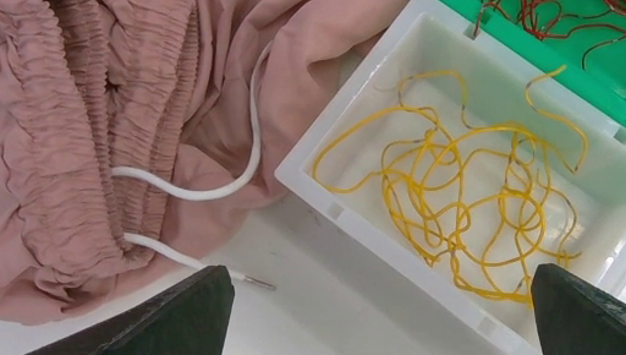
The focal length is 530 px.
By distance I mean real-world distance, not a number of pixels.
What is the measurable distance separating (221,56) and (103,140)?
8.2cm

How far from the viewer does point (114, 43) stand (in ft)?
1.019

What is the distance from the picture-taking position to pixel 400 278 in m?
0.315

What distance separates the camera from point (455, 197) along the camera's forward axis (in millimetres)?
314

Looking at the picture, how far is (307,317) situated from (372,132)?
4.70 inches

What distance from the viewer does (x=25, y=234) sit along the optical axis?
27.8 cm

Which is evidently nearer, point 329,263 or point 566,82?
point 566,82

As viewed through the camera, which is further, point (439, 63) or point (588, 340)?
point (439, 63)

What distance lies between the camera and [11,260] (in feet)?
0.909

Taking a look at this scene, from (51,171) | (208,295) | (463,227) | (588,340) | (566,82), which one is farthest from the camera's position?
(463,227)

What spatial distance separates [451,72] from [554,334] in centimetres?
19.1

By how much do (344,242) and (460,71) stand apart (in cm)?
12.3

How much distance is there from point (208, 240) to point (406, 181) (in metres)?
0.122

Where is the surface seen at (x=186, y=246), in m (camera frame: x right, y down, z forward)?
(-0.071, 0.040, 0.314)

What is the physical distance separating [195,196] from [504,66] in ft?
0.562

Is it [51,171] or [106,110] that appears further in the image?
[106,110]

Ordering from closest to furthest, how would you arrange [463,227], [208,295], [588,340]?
[588,340]
[208,295]
[463,227]

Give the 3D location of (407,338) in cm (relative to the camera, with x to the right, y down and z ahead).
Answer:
(5.7, 9.6, 30.7)

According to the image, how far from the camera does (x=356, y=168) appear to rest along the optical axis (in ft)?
1.071

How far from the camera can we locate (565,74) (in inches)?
9.68

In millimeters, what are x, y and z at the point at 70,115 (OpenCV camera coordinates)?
(-118, -30, 281)

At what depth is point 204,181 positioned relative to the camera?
306 millimetres

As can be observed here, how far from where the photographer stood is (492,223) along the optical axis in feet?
1.008
